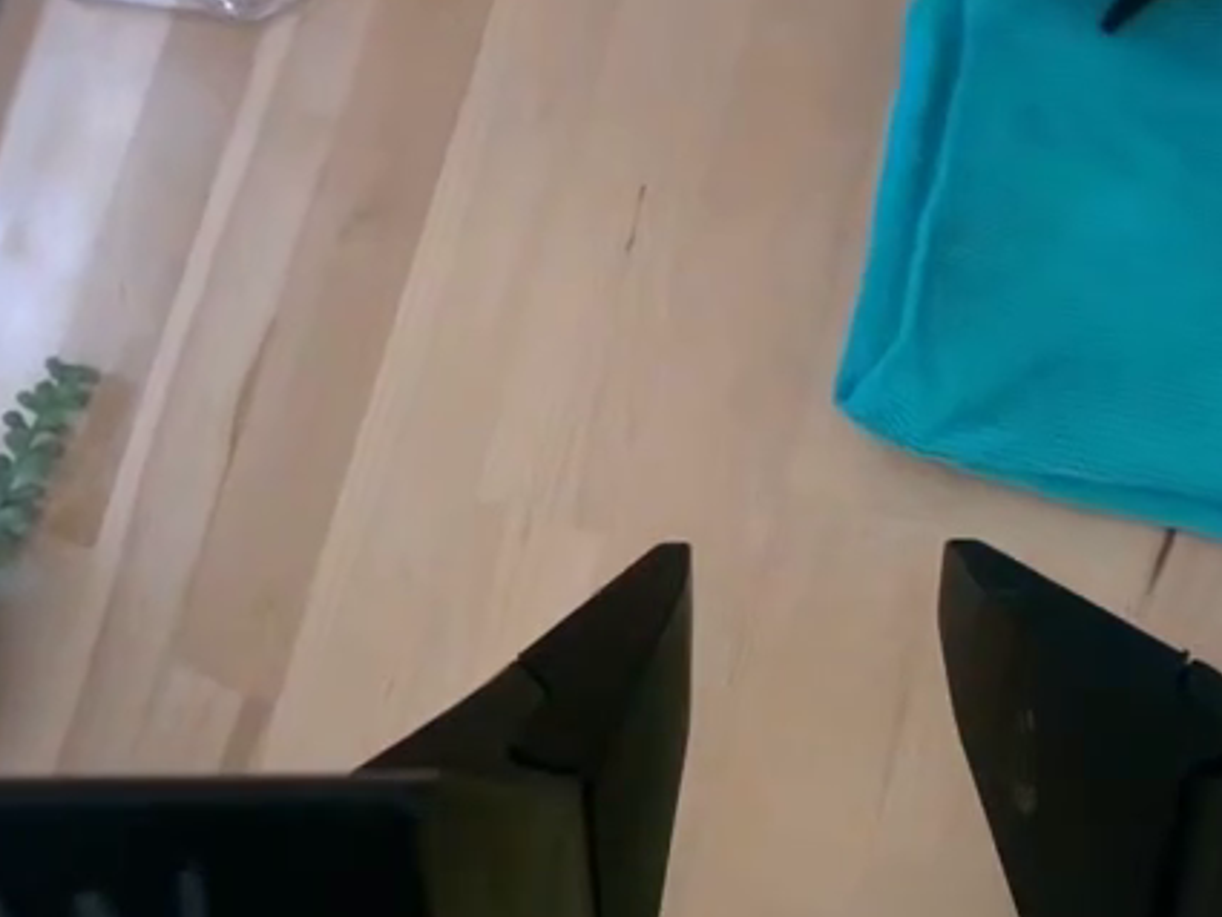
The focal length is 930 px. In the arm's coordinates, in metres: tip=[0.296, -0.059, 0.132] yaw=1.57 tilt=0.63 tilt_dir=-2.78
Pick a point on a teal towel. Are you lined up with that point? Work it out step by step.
Teal towel: at (1217, 205)
Spot straight below the gripper: (899, 624)
Gap right in the image ≈ 0.086 m
Gap up in the image ≈ 0.103 m
Image right, in the arm's axes = (cos(yaw), sin(yaw)) = (cos(1.57), sin(1.57)) = (0.001, 1.000)
Image up, in the arm's axes = (-sin(yaw), cos(yaw)) = (-1.000, 0.001)
Move = gap right * image right + gap up * image up = 0.086 * (0.001, 1.000) + 0.103 * (-1.000, 0.001) = (-0.103, 0.086) m
New position = tip + move = (0.296, -0.059) + (-0.103, 0.086) = (0.193, 0.027) m
Length of the move = sqrt((-0.103)^2 + 0.086^2) = 0.134 m
Lined up (within 0.02 m)? 0.134 >= 0.02, so no
